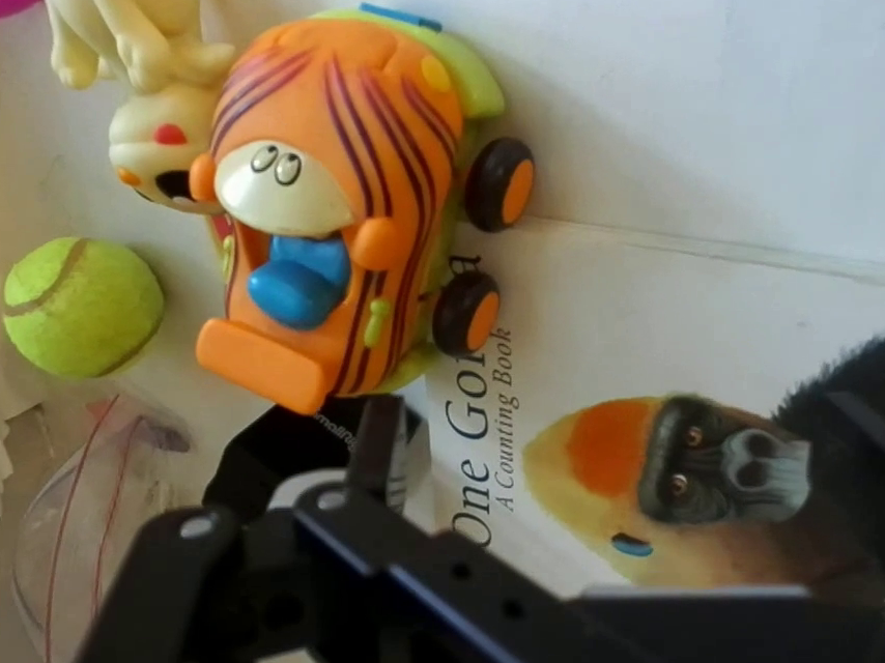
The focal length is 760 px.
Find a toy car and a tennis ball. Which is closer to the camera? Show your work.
Toy car: pixel (341, 192), depth ≈ 20.8 cm
Tennis ball: pixel (82, 308), depth ≈ 32.6 cm
Compare the depths: 20.8 < 32.6
Closer: toy car
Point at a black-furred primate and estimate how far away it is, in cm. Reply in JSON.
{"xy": [729, 461], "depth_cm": 25.3}
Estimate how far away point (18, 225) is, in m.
0.402
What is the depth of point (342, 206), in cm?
20.8
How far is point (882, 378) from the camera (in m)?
0.218
